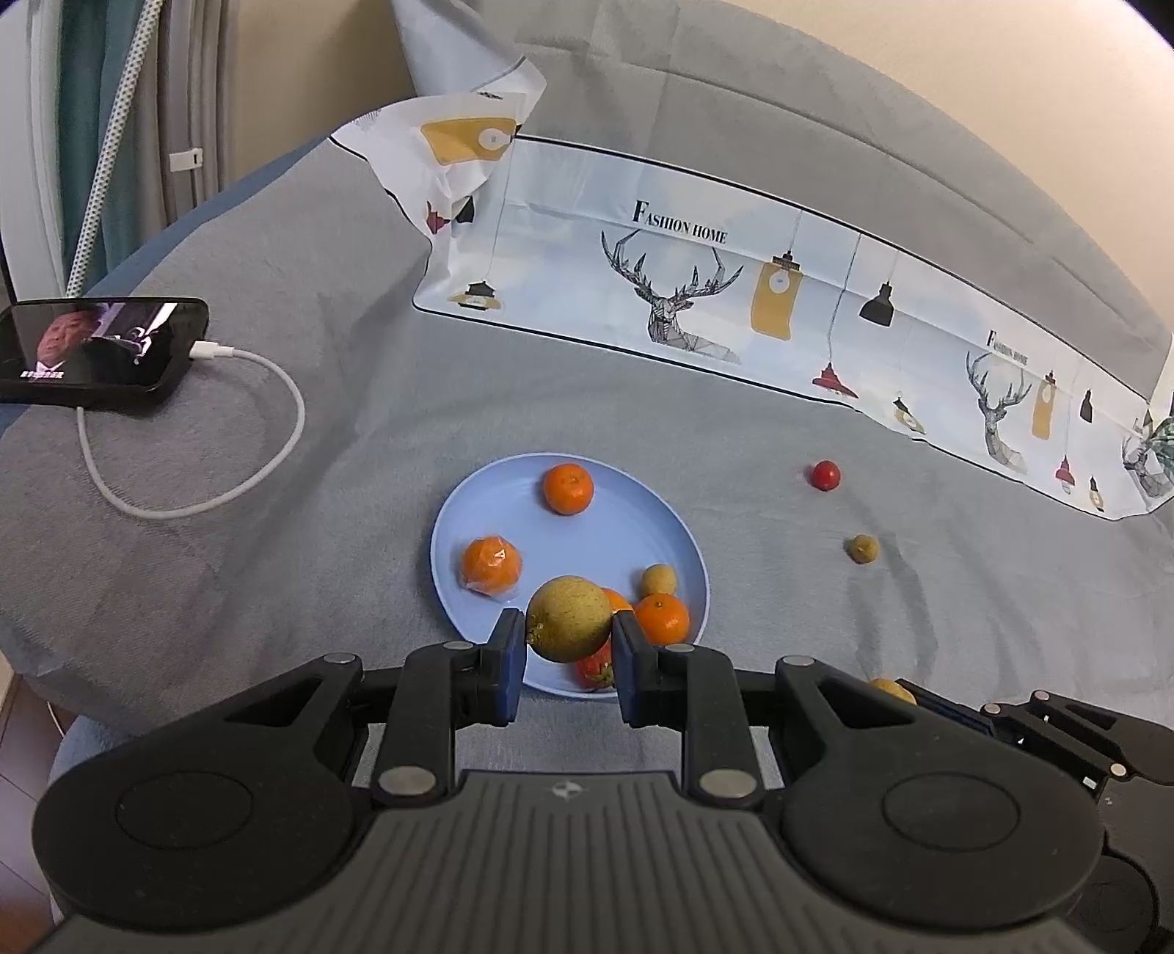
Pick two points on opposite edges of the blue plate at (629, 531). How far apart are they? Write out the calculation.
Physical size ≈ 19.6 cm
Edges: (430, 548), (697, 546)
Size in the image = sqrt((697 - 430)^2 + (548 - 546)^2) = 267 px
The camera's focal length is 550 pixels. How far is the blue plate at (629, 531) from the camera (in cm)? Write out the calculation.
Depth = focal length * physical size / size in the image = 550 * 19.6 / 267 = 40.4 cm
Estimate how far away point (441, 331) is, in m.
0.536
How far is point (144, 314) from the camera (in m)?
0.207
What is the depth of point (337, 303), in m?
0.337
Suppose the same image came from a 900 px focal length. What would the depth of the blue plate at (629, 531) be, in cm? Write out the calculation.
Depth = focal length * physical size / size in the image = 900 * 19.6 / 267 = 66.1 cm
